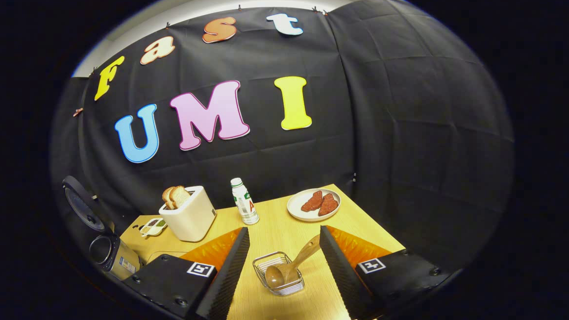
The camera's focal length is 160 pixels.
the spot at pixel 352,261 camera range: 7.3 cm
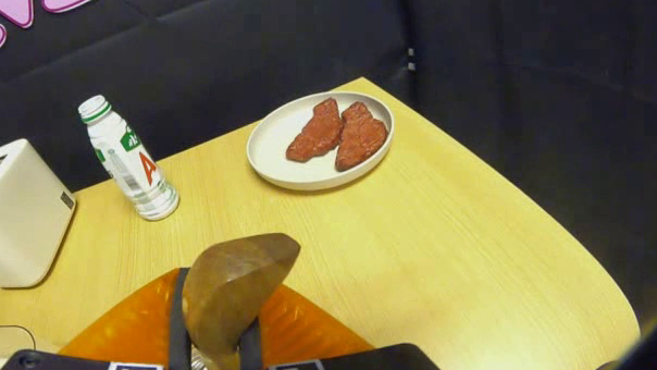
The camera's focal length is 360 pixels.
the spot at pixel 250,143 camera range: 49.4 cm
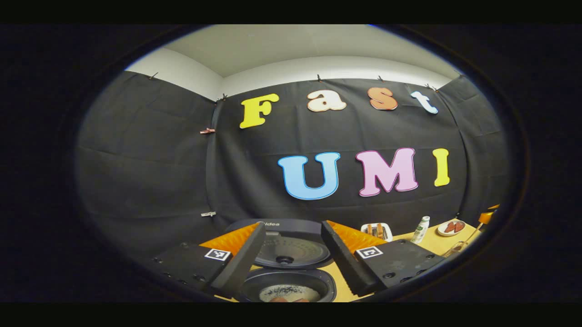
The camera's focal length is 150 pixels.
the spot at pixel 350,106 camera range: 75.2 cm
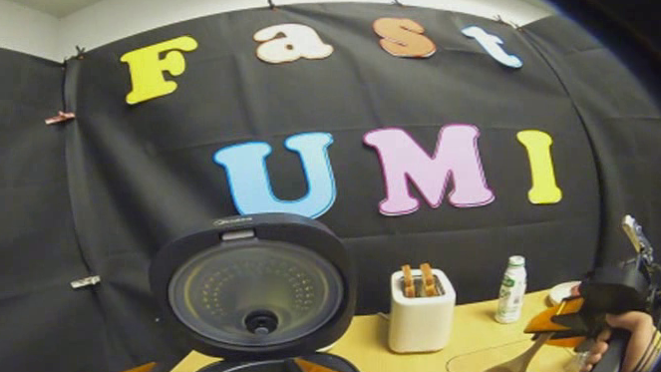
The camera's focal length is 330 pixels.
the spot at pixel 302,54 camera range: 90.3 cm
